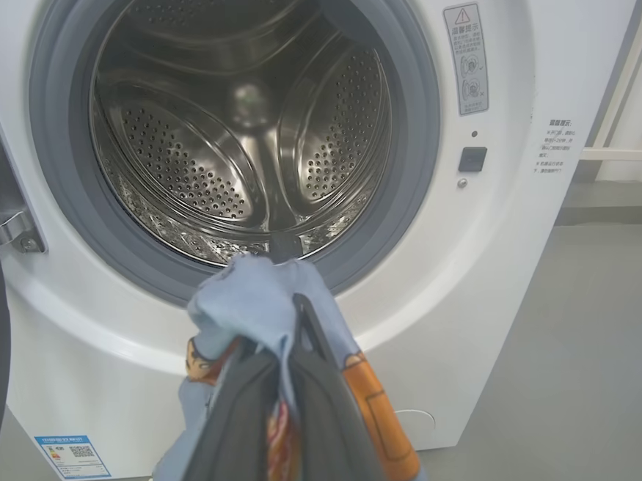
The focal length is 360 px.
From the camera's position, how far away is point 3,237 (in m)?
0.264

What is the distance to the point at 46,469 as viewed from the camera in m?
0.473

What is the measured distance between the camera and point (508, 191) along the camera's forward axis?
34.0 centimetres

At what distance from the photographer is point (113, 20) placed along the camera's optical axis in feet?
0.783

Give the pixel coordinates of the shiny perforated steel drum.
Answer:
(234, 131)

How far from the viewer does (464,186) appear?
346 millimetres

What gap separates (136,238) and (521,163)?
1.232 feet

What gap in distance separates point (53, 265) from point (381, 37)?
0.346 metres

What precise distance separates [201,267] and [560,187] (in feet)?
1.211

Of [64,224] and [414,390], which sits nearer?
[64,224]

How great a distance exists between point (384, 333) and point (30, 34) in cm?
40.9

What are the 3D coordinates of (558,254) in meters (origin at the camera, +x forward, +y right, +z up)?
(1.099, 0.690, -0.040)

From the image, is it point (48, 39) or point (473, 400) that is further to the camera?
point (473, 400)

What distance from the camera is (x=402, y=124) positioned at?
0.318m

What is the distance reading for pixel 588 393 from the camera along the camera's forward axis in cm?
67.1

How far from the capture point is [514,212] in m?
0.348

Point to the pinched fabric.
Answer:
(256, 292)

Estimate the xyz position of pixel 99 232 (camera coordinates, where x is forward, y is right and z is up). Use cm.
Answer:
(30.8, -20.0, 0.7)
